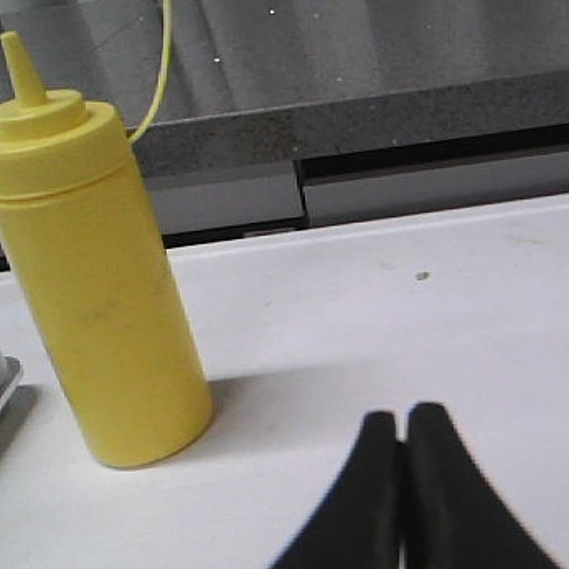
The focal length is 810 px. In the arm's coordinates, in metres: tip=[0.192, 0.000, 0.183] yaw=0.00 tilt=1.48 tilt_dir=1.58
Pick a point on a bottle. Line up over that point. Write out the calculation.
Bottle: pixel (55, 165)
Spot straight below the gripper: below the image
Error right in the image ≈ -0.140 m
Error up in the image ≈ 0.204 m
Image right, in the arm's axes = (cos(yaw), sin(yaw)) = (cos(0.00), sin(0.00)) = (1.000, 0.000)
Image up, in the arm's axes = (-sin(yaw), cos(yaw)) = (0.000, 1.000)
Move = error right × image right + error up × image up = -0.140 × (1.000, 0.000) + 0.204 × (0.000, 1.000) = (-0.140, 0.204) m
Target = tip + move = (0.192, 0.000) + (-0.140, 0.204) = (0.052, 0.204) m
Distance to move = √((-0.140)² + 0.204²) = 0.247 m
Already lined up (within 0.02 m)? 0.247 ≥ 0.02, so no
